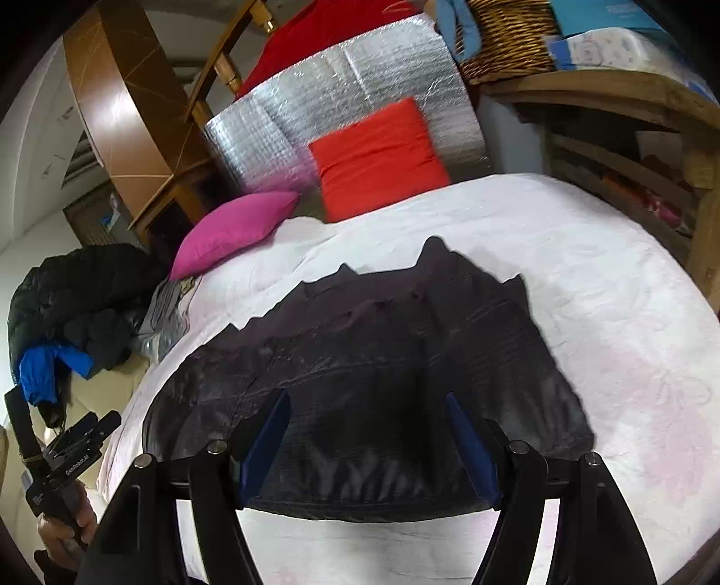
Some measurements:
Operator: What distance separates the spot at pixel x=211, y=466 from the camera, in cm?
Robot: 6.1 centimetres
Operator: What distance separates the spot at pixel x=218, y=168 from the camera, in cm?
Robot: 94.0 centimetres
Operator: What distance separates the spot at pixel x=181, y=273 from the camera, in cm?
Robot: 72.2 centimetres
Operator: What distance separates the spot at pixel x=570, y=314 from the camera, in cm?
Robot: 23.6 centimetres
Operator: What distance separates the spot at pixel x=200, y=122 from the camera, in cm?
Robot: 83.7 centimetres
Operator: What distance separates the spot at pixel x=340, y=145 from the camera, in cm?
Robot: 81.2 centimetres
